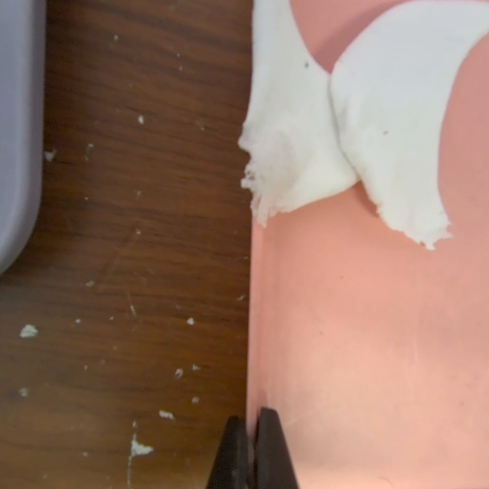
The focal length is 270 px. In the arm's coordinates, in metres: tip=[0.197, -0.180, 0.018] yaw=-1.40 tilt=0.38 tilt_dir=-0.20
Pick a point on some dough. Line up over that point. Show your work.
Dough: pixel (332, 126)
Where the gripper would land: (234, 409)
Error right in the image ≈ 0.031 m
Error up in the image ≈ 0.090 m
Image right, in the arm's axes = (cos(yaw), sin(yaw)) = (cos(-1.40), sin(-1.40)) = (0.170, -0.985)
Image up, in the arm's axes = (-sin(yaw), cos(yaw)) = (0.985, 0.170)
Move = error right × image right + error up × image up = 0.031 × (0.170, -0.985) + 0.090 × (0.985, 0.170) = (0.094, -0.015) m
New position = tip + move = (0.197, -0.180) + (0.094, -0.015) = (0.291, -0.195) m
Length of the move = √(0.094² + (-0.015)²) = 0.095 m
Lined up already (within 0.02 m)? 0.095 ≥ 0.02, so no
